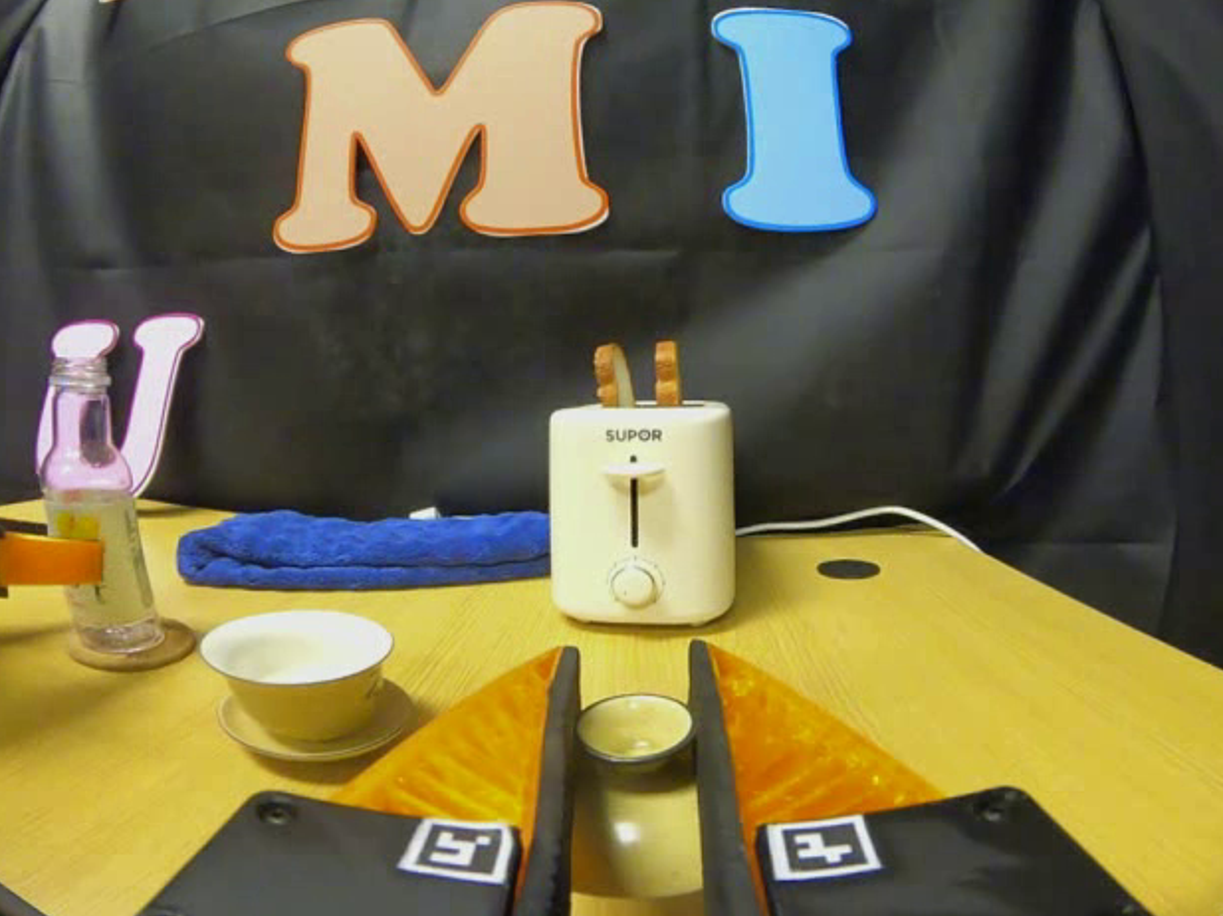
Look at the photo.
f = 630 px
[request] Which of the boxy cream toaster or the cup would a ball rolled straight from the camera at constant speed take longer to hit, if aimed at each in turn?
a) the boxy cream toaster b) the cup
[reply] a
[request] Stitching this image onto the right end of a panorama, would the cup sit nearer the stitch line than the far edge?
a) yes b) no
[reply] a
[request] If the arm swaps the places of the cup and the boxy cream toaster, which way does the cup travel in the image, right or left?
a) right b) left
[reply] a
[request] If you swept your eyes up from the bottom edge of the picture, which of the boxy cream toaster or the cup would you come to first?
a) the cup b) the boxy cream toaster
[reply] a
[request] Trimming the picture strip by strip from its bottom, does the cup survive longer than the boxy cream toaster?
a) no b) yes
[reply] a
